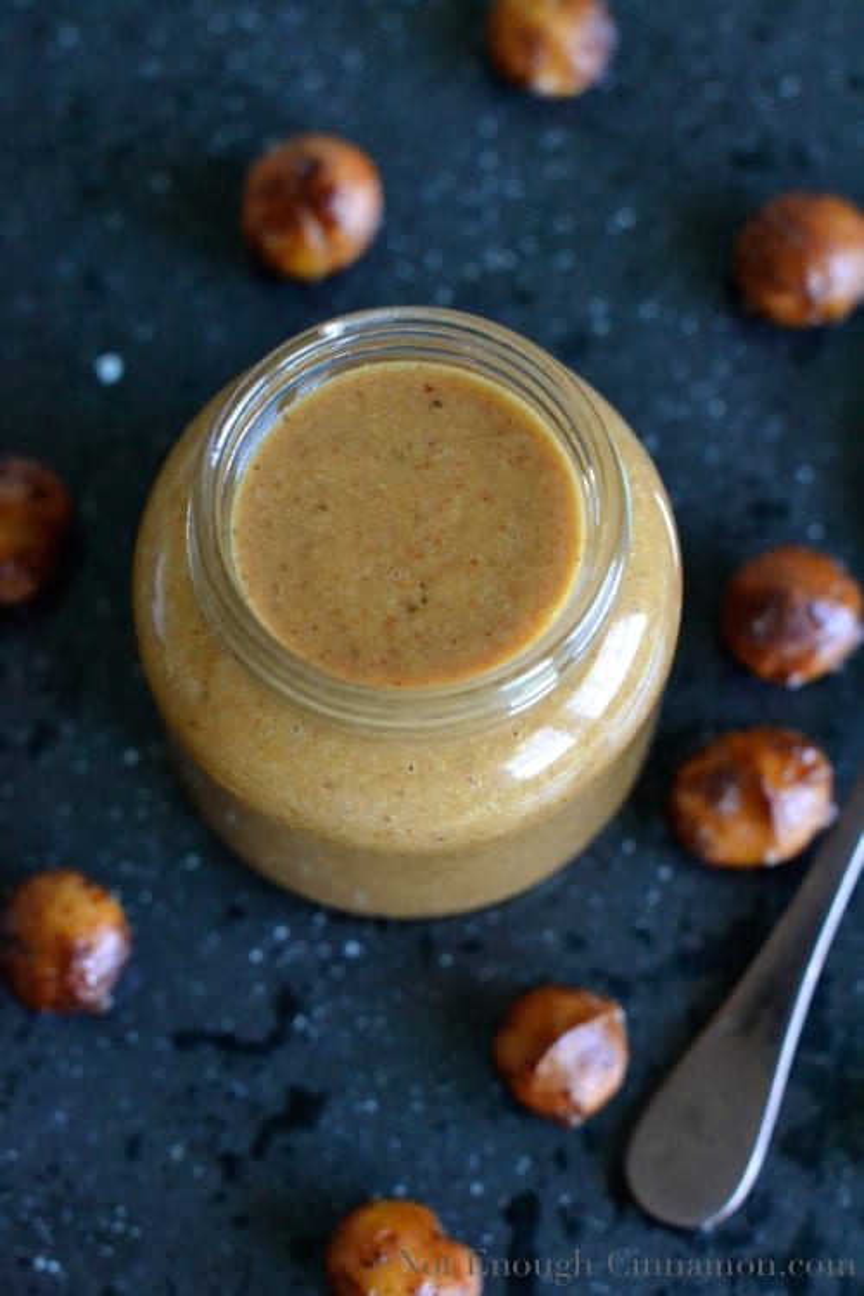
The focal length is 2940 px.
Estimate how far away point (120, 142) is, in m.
0.482
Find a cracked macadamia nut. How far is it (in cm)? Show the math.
Pixel: (752, 797)
Endpoints: (669, 825), (830, 771)
Span in pixels = sqrt((830 - 669)^2 + (825 - 771)^2) = 170 px
Physical span: about 2.5 cm
Distance from the camera = focal length * physical span / span in pixels = 2940 * 2.5 / 170 = 43.2 cm
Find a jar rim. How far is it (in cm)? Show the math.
Pixel: (453, 351)
Endpoints: (211, 420), (605, 610)
Span in pixels = sqrt((605 - 211)^2 + (610 - 420)^2) = 437 px
Physical span: about 5.8 cm
Distance from the camera = focal length * physical span / span in pixels = 2940 * 5.8 / 437 = 39.0 cm
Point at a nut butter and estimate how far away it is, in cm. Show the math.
Pixel: (405, 614)
Endpoints: (405, 914), (410, 308)
Span in pixels = sqrt((410 - 405)^2 + (914 - 308)^2) = 606 px
Physical span: about 8.1 cm
Distance from the camera = focal length * physical span / span in pixels = 2940 * 8.1 / 606 = 39.3 cm
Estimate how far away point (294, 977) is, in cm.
44.5
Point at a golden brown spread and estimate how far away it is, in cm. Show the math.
Pixel: (408, 524)
Endpoints: (232, 538), (578, 510)
Span in pixels = sqrt((578 - 232)^2 + (538 - 510)^2) = 347 px
Physical span: about 4.6 cm
Distance from the camera = focal length * physical span / span in pixels = 2940 * 4.6 / 347 = 39.0 cm
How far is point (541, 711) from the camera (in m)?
0.389
